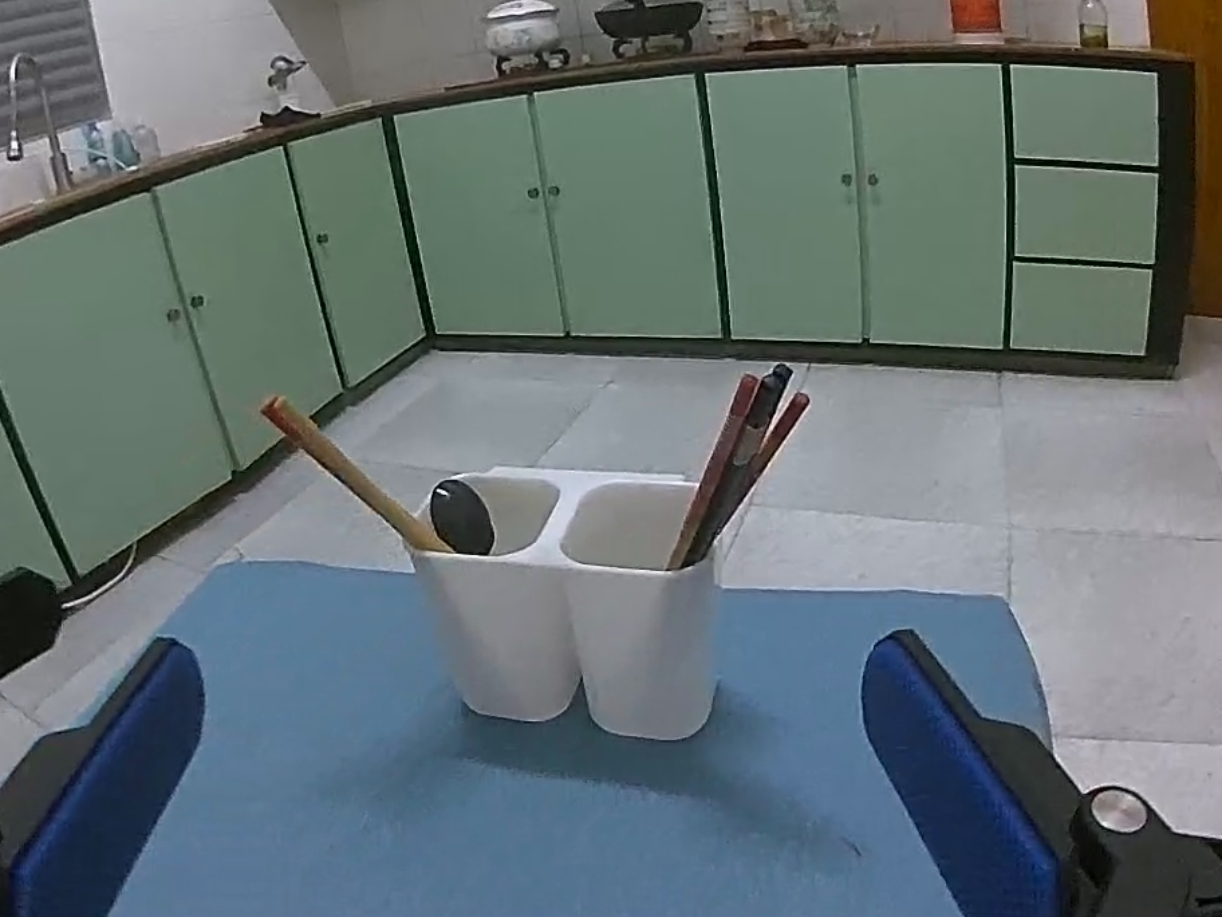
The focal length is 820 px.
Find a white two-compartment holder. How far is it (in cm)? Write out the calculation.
Position in the image: (572, 595)
Edge pixels: (428, 594), (714, 610)
Span in the image = √((714 - 428)² + (610 - 594)²) = 286 px
Actual span ≈ 13.9 cm
Depth = focal length · actual span / span in the image = 820 · 13.9 / 286 = 39.9 cm
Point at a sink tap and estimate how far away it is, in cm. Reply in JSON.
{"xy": [22, 63], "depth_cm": 155.6}
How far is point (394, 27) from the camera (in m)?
2.743
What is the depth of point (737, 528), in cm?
144.3
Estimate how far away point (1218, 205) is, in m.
1.753
